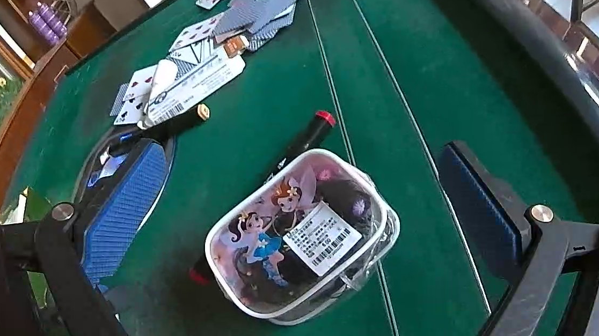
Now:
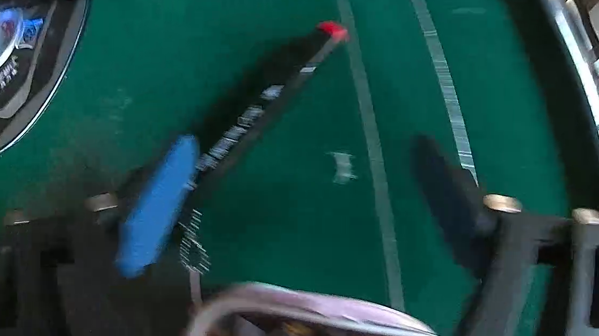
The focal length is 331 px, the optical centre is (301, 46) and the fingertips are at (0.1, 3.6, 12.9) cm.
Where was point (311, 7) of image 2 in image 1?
[314, 105]
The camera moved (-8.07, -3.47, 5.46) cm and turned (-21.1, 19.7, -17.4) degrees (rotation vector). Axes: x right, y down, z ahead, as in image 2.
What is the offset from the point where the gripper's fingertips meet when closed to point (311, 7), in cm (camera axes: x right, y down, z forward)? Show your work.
Same point in image 1: (314, 105)
Lens distortion: small
Corrected for the turn = (314, 105) rotated by (21.1, -19.7, 17.4) degrees = (197, -35)
Disparity in x = 197 - 311 = -114 px
Pixels from centre = 197 - 301 = -104 px
Depth = (focal length * move right - pixels from centre * move ahead) / disparity = (331 * (-8.07) - (-104) * 5.46) / (-114) = (-2671.17 - (-567.84)) / (-114) = -2103.33 / (-114) = 18.5 cm
Right of the camera = (x - centre x) * depth / focal length = (311 - 301) * 18.5 / 331 = 0.6 cm
Down from the camera = (y - centre y) * depth / focal length = (7 - 46) * 18.5 / 331 = -2.2 cm
Offset = (right, down, depth) - fingertips = (0.6, -2.2, 18.5) - (0.1, 3.6, 12.9) = (0.5, -5.8, 5.6) cm
Is that point where the fingertips would close? no
